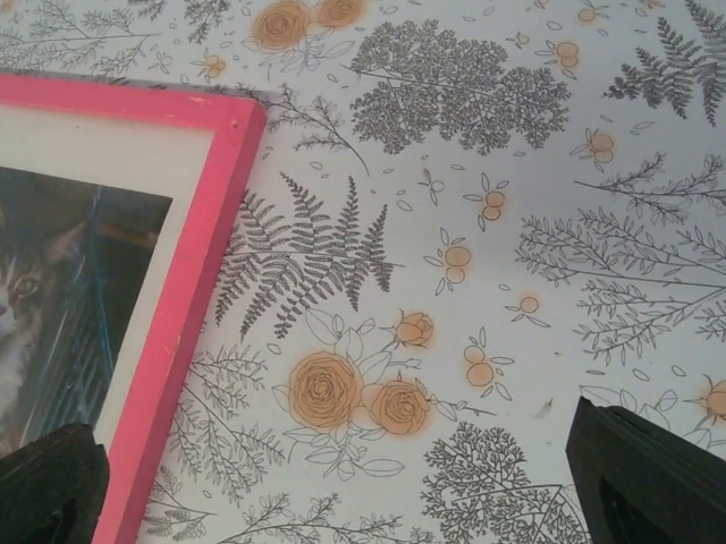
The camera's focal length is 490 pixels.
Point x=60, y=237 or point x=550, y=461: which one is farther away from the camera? point x=60, y=237
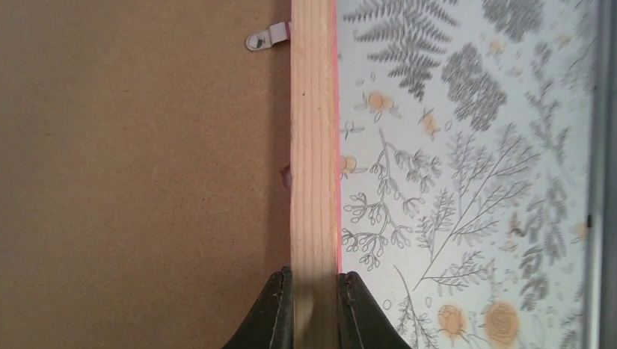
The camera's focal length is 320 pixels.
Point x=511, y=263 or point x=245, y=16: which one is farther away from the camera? point x=511, y=263
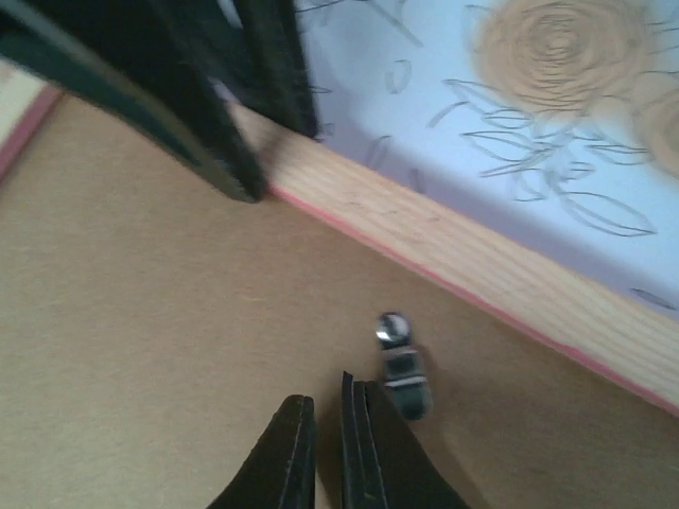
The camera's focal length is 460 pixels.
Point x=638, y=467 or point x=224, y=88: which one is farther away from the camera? point x=224, y=88
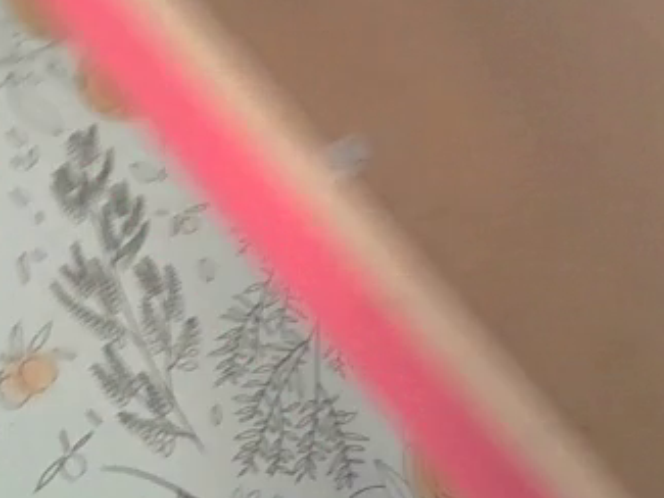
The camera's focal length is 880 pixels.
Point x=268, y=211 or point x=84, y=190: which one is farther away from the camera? point x=84, y=190
